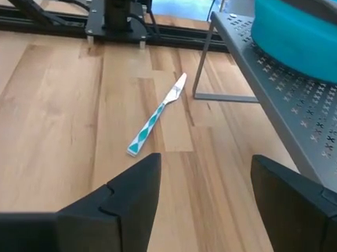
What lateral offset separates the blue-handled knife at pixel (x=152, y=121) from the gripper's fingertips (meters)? 0.065 meters left
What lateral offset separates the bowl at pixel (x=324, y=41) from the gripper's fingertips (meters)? 0.105 meters right
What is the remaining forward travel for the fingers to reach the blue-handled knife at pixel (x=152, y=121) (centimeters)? 26.2 centimeters
